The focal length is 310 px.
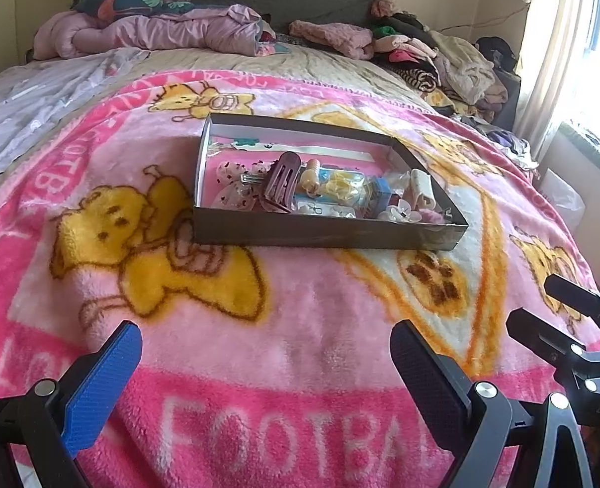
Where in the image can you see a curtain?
[563, 24]

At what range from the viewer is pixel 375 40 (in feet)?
5.015

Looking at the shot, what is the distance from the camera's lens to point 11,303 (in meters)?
0.171

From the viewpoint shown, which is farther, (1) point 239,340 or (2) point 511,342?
(2) point 511,342

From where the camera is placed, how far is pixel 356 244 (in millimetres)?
299

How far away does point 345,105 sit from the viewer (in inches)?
26.94

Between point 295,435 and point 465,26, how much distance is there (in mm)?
2748

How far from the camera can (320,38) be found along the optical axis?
145.5 cm

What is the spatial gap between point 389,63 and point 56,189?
1812 millimetres

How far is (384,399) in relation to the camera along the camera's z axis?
200 mm

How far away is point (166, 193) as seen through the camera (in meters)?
0.300

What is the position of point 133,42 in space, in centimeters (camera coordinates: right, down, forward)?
(-68.7, -87.9, 96.2)

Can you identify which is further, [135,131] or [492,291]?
[135,131]

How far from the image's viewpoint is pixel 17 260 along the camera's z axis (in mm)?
197

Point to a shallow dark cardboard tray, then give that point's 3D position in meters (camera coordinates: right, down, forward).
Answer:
(324, 239), at (0.023, -0.005, 0.284)

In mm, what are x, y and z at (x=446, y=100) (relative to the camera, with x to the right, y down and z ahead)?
(884, -827, 1519)

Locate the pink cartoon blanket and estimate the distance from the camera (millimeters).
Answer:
[215, 372], 187 millimeters

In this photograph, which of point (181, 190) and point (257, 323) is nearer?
point (257, 323)

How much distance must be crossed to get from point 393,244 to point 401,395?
6.17 inches

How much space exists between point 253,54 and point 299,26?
2.471 ft
